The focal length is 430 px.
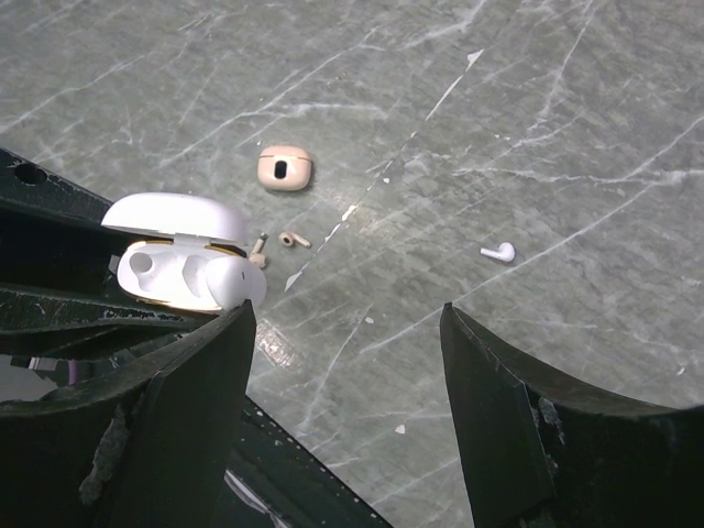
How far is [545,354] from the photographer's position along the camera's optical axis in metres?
0.407

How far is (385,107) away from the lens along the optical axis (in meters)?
0.455

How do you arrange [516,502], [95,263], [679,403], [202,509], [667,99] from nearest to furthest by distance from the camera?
[516,502] < [202,509] < [95,263] < [679,403] < [667,99]

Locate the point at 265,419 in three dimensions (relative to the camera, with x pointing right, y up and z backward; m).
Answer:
(-0.092, -0.154, -0.420)

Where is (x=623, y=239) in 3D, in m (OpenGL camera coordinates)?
(0.255, 0.022, -0.415)

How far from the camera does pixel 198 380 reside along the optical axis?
99 millimetres

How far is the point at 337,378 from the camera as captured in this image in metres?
0.420

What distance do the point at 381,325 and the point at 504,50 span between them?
0.315m

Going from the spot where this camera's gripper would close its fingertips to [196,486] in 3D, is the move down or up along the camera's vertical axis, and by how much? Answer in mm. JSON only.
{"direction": "down", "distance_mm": 33}

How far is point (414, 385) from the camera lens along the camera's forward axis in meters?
0.413

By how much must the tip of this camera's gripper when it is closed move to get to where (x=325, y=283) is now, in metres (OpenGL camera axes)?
(-0.030, -0.003, -0.285)

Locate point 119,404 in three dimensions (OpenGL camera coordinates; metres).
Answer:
(-0.038, -0.023, -0.068)

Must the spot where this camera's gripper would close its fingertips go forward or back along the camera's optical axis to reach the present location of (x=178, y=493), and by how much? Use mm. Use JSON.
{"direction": "back", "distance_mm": 60}

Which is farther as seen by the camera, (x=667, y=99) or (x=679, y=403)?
(x=667, y=99)

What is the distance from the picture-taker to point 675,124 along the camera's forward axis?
426 mm

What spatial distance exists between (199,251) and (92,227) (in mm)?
42

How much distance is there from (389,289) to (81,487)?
14.64 inches

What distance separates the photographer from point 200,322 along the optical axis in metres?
0.170

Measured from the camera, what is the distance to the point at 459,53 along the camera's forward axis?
45.6 cm

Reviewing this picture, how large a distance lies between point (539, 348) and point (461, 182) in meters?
0.178

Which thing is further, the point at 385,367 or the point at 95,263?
the point at 385,367

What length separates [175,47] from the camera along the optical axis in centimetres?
48.7

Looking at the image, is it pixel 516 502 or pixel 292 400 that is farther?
pixel 292 400

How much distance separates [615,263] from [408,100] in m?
0.262

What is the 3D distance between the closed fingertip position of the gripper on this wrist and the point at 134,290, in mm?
78

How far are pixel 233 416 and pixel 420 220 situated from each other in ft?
1.098

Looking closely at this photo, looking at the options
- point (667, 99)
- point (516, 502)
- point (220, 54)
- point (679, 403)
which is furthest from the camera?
point (220, 54)
